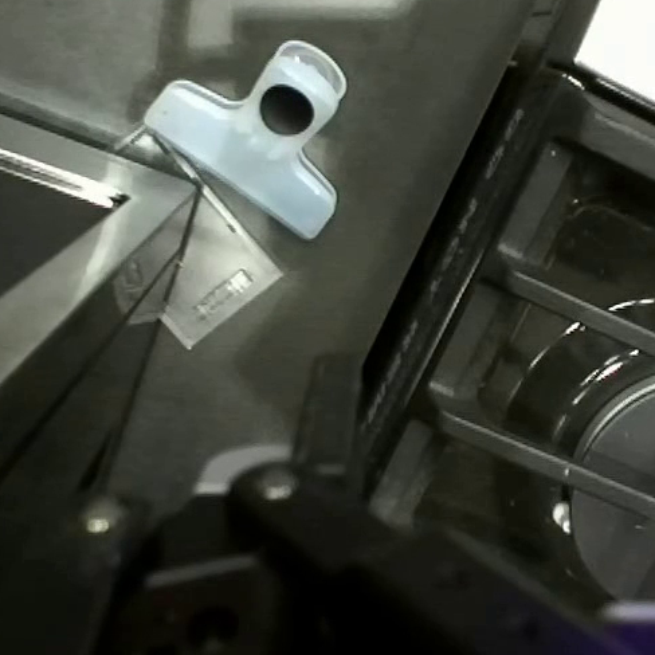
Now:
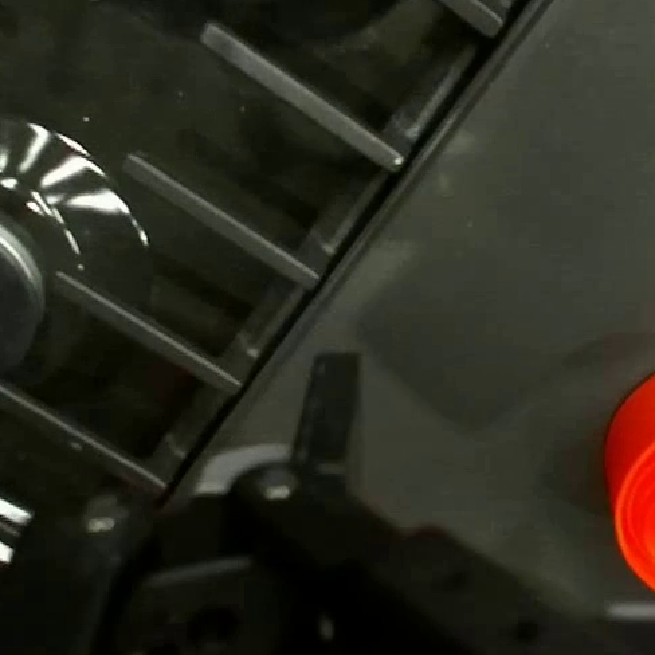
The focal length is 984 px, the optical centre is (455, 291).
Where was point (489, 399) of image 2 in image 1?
out of view
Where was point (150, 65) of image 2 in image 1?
hidden
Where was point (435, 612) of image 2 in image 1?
on the gripper
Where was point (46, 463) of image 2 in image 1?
out of view
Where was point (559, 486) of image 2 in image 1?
out of view
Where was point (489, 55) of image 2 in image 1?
out of view
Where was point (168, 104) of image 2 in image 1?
out of view
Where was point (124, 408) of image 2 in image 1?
out of view
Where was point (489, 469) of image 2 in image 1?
out of view
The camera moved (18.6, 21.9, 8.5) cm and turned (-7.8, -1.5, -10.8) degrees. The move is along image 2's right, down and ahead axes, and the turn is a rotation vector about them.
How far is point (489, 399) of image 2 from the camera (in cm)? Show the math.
In image 1: out of view, so can't triangulate
Depth by eye ≈ 39.9 cm
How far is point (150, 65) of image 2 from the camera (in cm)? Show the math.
In image 1: hidden, so can't triangulate
Depth by eye ≈ 41.9 cm
